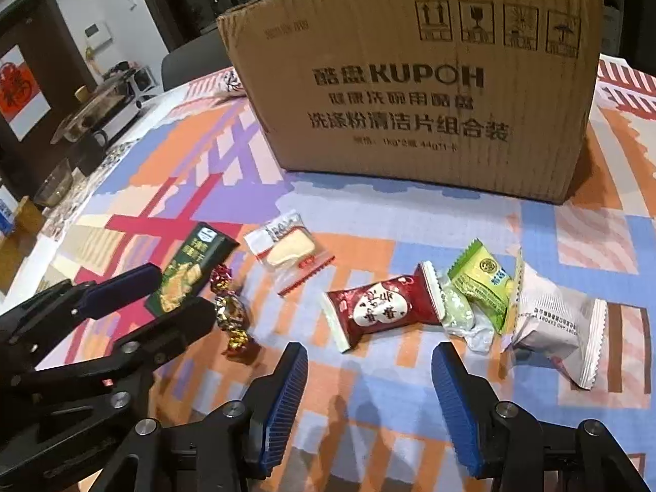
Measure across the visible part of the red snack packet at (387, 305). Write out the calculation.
Real size: about 6.3 cm
Edges: (329, 324), (440, 289)
Size in pixels = sqrt((440 - 329)^2 + (324 - 289)^2) = 116 px
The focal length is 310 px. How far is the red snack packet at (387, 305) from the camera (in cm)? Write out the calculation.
Depth = focal length * real size / size in pixels = 310 * 6.3 / 116 = 16.8 cm
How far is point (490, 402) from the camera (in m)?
0.082
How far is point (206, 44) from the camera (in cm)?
67.8
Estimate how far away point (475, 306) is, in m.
0.157
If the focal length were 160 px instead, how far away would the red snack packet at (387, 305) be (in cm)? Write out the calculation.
Depth = focal length * real size / size in pixels = 160 * 6.3 / 116 = 8.7 cm
